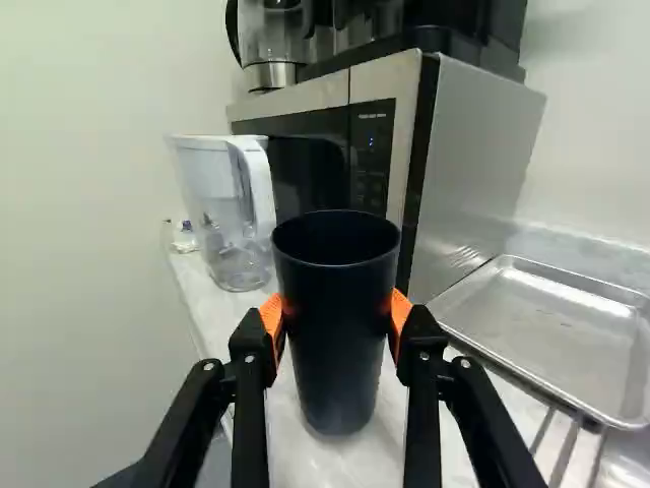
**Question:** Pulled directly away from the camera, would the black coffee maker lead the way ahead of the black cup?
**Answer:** yes

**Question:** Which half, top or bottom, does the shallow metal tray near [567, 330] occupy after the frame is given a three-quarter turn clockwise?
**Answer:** top

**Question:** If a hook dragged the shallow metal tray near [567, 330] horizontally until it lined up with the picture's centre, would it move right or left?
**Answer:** left

